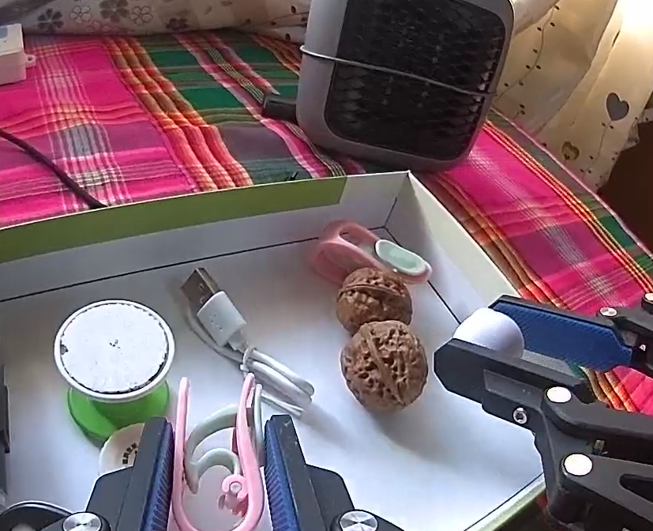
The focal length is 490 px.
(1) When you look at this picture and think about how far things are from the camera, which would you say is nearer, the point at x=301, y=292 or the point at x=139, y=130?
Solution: The point at x=301, y=292.
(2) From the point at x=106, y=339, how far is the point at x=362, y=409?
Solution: Approx. 9 centimeters.
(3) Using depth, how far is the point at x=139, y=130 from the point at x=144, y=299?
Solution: Approx. 13 centimeters.
